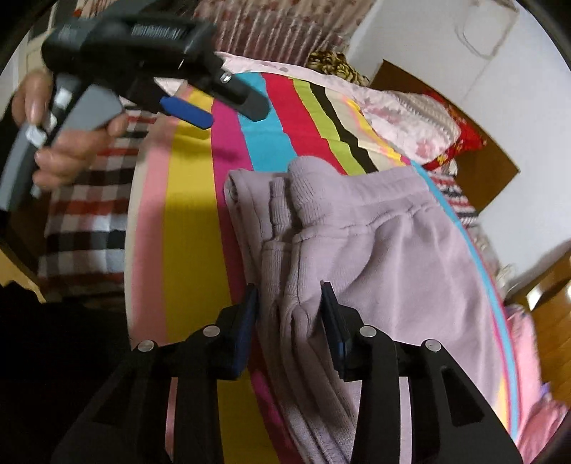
- range delta the surface at [99, 245] minus the surface at [302, 288] (m): 0.187
- camera depth of the surface at [153, 270] (m): 0.129
- the surface at [248, 386] camera range (m): 0.108
- estimated depth of the surface at [179, 158] (m): 0.194
- the surface at [408, 337] range from camera (m): 0.110
- the surface at [196, 240] z distance from camera (m): 0.152
- the surface at [196, 240] → the surface at [248, 386] length (m): 0.106
